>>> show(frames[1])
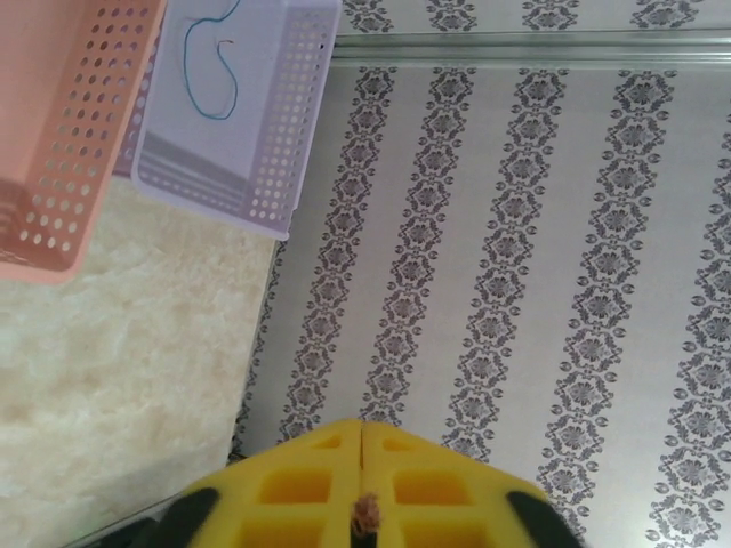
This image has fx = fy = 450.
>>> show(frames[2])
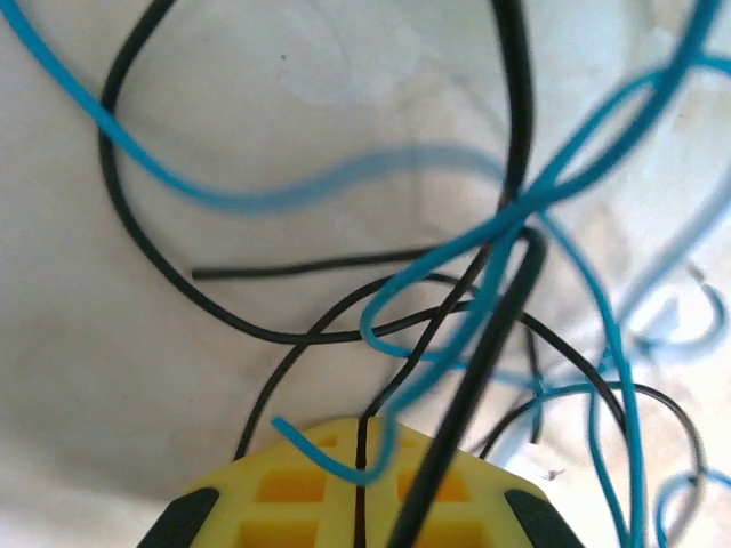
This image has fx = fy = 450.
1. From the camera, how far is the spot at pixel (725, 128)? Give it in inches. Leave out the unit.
3.7
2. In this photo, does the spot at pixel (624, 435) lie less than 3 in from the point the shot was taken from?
no
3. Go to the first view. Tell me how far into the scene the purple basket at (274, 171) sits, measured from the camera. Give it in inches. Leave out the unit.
23.6
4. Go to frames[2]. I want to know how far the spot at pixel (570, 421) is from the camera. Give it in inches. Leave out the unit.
4.4
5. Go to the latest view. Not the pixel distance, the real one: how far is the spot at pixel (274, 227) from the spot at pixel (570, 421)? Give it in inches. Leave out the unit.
3.6
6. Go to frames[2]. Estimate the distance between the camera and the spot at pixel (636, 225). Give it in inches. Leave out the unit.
3.8
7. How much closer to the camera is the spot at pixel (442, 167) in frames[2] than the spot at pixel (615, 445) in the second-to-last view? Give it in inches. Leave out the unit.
19.7
